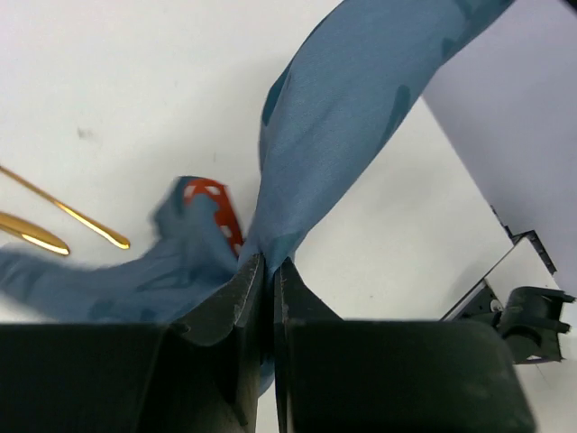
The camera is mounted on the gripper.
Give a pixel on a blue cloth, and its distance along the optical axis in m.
(352, 117), 0.186 metres
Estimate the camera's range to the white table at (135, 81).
roughly 0.449 metres
